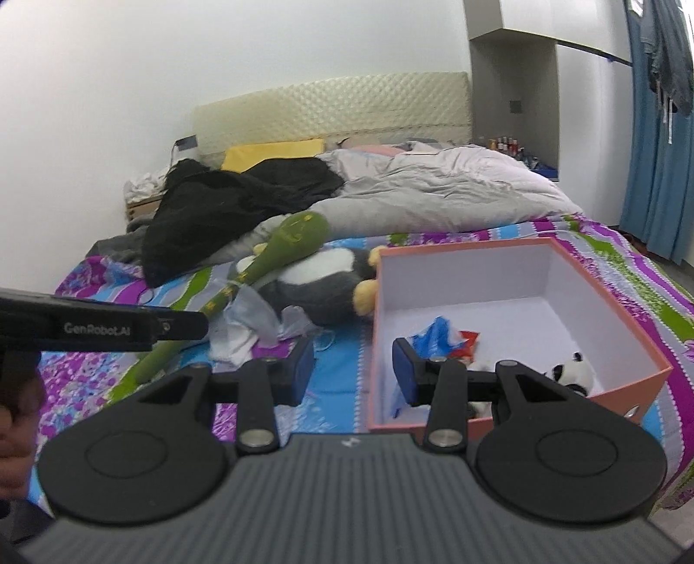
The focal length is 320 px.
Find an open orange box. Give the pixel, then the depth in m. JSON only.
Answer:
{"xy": [578, 311], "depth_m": 0.396}

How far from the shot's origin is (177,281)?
0.741 m

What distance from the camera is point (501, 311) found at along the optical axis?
0.515 meters

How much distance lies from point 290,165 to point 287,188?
25.9cm

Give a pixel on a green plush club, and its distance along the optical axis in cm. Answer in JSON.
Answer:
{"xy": [278, 252], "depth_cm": 54.4}

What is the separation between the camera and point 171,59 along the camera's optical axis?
1.665m

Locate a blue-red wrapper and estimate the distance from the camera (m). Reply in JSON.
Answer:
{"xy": [438, 336], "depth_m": 0.389}

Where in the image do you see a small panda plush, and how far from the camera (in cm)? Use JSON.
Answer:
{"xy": [573, 374], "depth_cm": 29.1}

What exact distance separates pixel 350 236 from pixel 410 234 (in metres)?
0.147

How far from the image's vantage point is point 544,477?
40 mm

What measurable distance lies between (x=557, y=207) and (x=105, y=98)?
2412mm

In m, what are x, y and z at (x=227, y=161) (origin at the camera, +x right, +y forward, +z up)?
(-0.765, 1.809, 0.650)

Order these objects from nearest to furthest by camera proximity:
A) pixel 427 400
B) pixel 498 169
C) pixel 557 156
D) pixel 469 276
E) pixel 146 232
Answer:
pixel 427 400
pixel 469 276
pixel 146 232
pixel 498 169
pixel 557 156

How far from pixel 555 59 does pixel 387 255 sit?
180.9 cm

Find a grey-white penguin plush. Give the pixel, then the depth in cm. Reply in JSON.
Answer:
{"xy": [321, 282], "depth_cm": 49.6}

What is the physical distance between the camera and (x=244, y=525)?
0.034m

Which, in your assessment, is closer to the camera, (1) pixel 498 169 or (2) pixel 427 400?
(2) pixel 427 400

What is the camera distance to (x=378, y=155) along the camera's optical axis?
128.9 cm

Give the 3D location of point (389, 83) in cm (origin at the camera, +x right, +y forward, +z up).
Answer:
(23.5, 179.0, 115.4)

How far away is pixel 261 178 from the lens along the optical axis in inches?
40.83

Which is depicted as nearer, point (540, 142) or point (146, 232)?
point (146, 232)

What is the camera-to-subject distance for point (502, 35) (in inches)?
53.07
